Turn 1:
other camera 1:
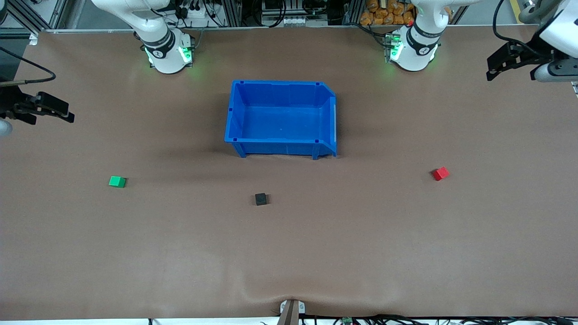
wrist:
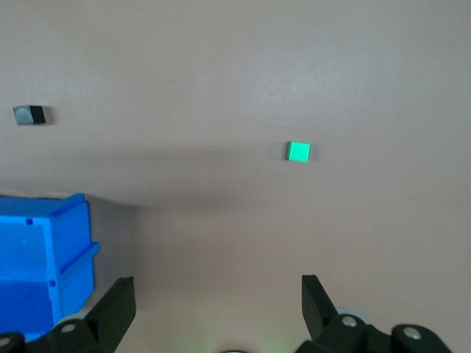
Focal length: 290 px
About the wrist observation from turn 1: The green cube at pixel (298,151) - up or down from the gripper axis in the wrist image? Up
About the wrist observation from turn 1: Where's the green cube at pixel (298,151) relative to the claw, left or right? Right
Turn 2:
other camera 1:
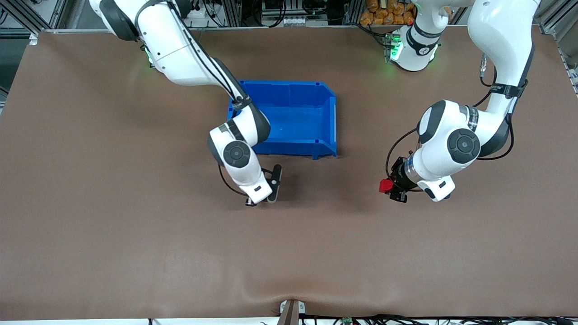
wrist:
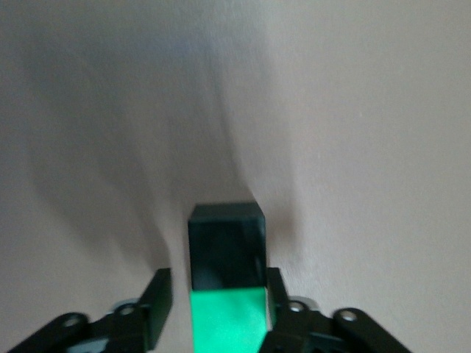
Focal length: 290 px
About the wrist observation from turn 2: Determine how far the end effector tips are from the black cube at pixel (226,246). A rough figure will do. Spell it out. Five centimetres
